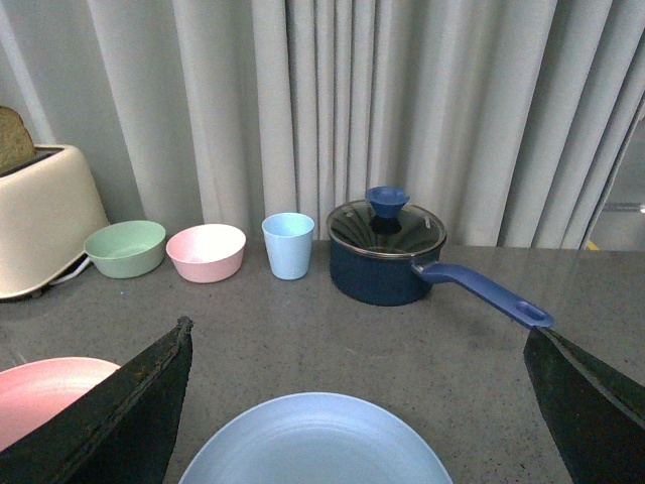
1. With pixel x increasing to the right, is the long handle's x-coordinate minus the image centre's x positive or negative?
positive
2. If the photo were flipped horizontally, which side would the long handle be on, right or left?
left
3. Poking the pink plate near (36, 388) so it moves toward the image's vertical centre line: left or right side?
left
